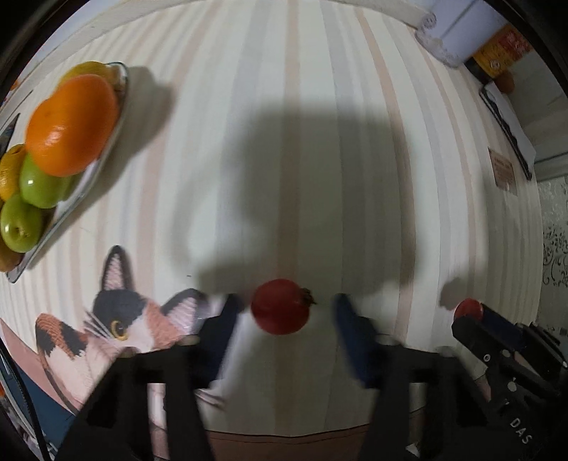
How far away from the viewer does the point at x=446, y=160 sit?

About 14.3 centimeters.

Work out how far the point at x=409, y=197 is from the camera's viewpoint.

About 13.8 centimeters.

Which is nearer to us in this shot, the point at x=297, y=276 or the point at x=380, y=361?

The point at x=380, y=361.

